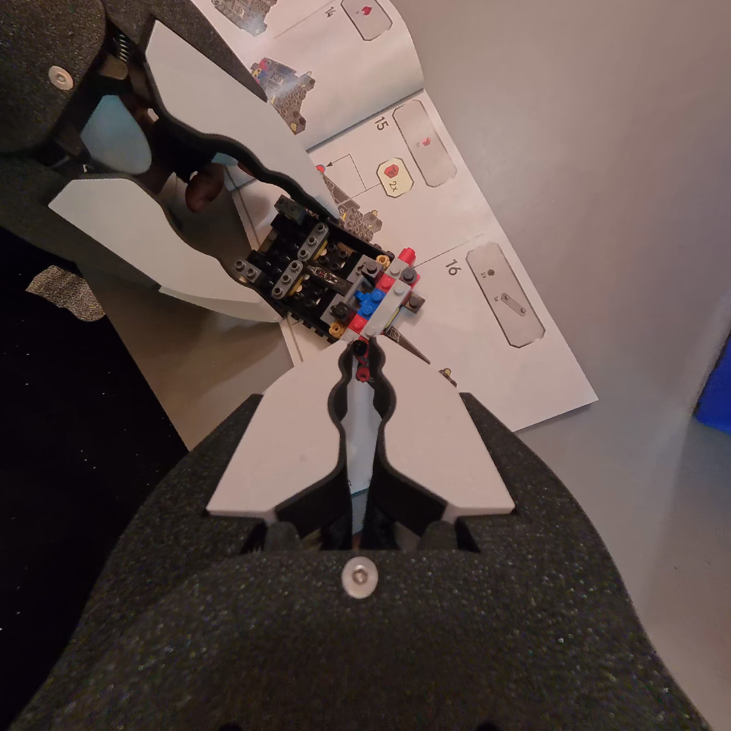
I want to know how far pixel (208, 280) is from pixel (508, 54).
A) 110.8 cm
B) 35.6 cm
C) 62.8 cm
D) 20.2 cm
D)
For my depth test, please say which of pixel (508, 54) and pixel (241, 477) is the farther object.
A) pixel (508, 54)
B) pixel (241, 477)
A)
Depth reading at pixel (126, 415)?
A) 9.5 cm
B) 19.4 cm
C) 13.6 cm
B)
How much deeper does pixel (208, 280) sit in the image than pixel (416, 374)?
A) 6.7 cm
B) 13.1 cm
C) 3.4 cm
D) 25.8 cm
C)
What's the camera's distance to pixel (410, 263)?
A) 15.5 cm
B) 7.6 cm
A)
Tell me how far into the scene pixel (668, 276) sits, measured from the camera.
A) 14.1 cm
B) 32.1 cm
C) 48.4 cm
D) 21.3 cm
A)
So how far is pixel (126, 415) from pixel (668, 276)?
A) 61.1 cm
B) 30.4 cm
B)
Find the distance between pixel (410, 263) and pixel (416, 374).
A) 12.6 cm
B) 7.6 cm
B)
